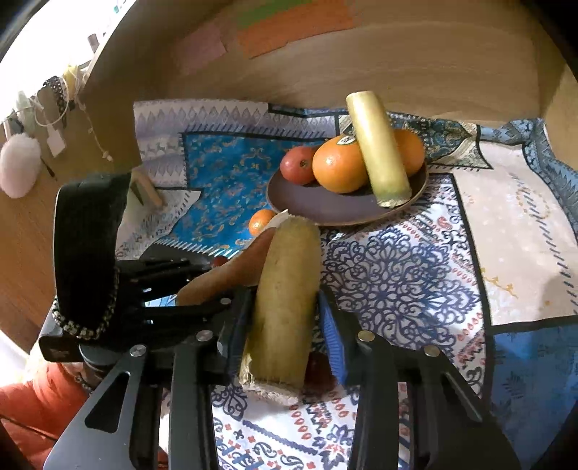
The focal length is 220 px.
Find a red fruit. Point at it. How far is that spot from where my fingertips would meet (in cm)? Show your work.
Where the fingertips would meet: at (284, 300), depth ≈ 12.9 cm
Red fruit: at (296, 163), depth ≈ 25.2 cm
Ahead = object depth − fingertip depth = 25.2 − 12.9 = 12.3 cm
Right of the fingertips ≈ 1.4 cm
Down from the fingertips ≈ -12.5 cm
Total distance = √(ahead² + right² + down²) = √(12.3² + 1.4² + (-12.5)²) = 17.6 cm
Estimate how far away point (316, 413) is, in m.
0.10
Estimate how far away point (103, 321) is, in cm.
8.0
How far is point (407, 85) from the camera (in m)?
0.24
